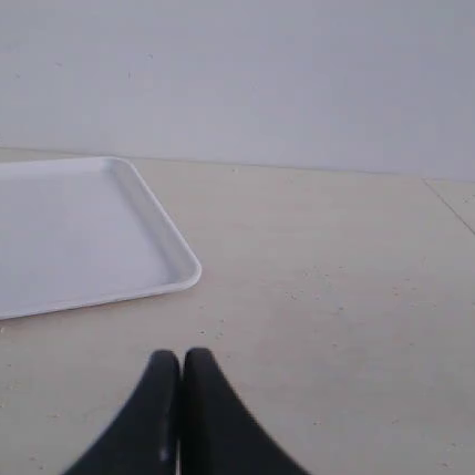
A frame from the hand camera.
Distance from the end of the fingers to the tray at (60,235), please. 41.1 cm
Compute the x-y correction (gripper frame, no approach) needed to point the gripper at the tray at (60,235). left: 11.3 cm; down: 10.0 cm
